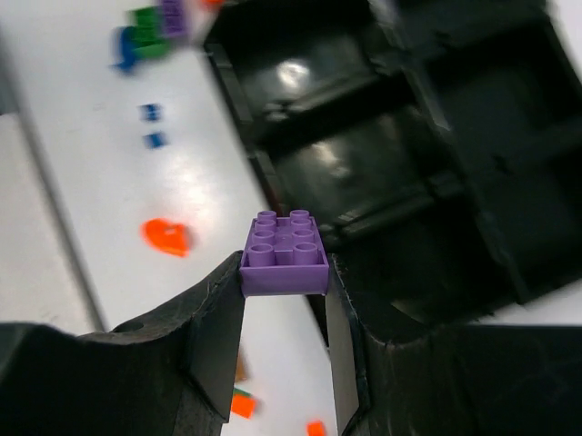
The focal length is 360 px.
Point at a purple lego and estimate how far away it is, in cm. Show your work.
Position in the image: (284, 262)
Edges: (244, 254), (324, 251)
Apparent size = √((324 − 244)² + (254 − 251)²) = 80 px
Real size ≈ 3.1 cm
Distance = focal length × real size ÷ apparent size = 360 × 3.1 ÷ 80 = 13.9 cm
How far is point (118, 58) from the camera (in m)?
0.399
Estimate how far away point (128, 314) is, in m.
0.396
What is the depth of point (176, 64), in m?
0.410
